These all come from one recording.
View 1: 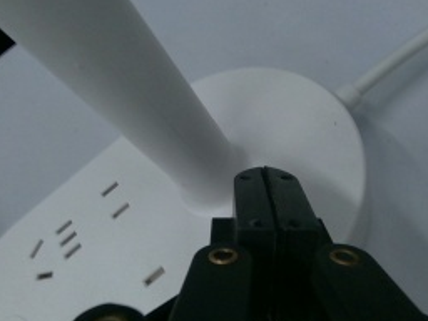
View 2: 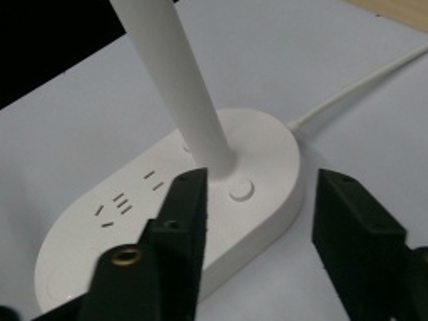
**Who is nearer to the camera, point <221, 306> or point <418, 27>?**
In this photo, of point <221, 306> and point <418, 27>, the one closer to the camera is point <221, 306>.

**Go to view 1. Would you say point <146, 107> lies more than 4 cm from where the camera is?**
yes

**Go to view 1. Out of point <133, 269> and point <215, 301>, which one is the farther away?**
Measured from the camera, the farther of point <133, 269> and point <215, 301> is point <133, 269>.

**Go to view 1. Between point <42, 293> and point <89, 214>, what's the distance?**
Measured in 3D, the distance from point <42, 293> to point <89, 214> is 3.4 cm.

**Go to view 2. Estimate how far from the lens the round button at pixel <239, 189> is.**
The round button at pixel <239, 189> has a depth from the camera of 21.1 cm.

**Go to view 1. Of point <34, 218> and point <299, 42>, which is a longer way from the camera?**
Of point <34, 218> and point <299, 42>, the one sitting further away is point <299, 42>.

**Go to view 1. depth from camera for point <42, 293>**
Point <42, 293> is at a depth of 13.8 cm.

